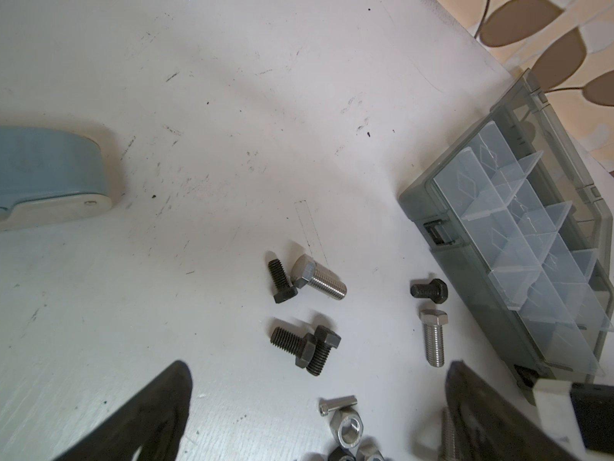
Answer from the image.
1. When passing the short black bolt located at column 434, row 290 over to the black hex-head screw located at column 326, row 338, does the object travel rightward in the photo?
no
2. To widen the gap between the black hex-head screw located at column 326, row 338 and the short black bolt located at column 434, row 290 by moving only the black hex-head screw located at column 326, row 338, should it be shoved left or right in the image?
left
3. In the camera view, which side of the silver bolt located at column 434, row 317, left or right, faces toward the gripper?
left
